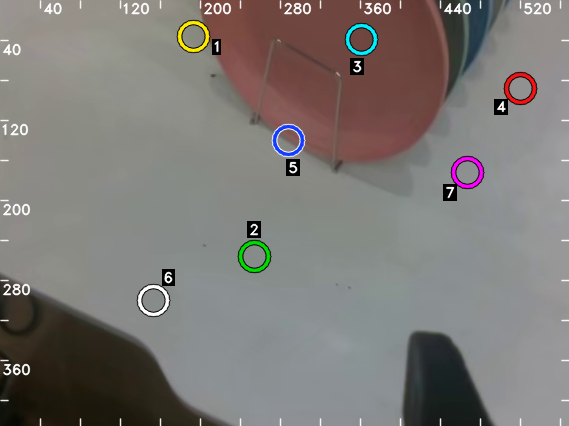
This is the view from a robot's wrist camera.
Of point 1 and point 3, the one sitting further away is point 1.
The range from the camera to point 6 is 44 cm.
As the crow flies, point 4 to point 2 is 30 cm.
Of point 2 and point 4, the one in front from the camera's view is point 2.
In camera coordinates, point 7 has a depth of 52 cm.
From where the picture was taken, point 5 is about 52 cm away.
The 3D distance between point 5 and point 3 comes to 11 cm.
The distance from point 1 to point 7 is 28 cm.
